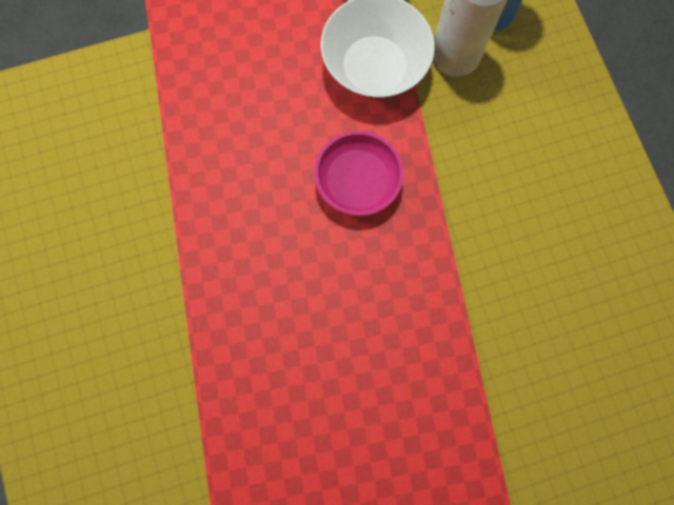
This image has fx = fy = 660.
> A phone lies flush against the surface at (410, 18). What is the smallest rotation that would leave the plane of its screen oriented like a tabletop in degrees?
Approx. 61 degrees
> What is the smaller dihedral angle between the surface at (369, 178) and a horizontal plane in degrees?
Approx. 0 degrees
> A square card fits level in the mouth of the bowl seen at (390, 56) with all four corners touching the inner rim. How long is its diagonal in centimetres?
Approx. 11.0 centimeters
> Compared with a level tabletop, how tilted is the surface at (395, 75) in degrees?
Approx. 1 degree
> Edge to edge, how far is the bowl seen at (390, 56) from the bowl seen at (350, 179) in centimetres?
Approx. 3.5 centimeters
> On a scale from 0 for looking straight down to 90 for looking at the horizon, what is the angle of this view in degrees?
Approx. 13 degrees
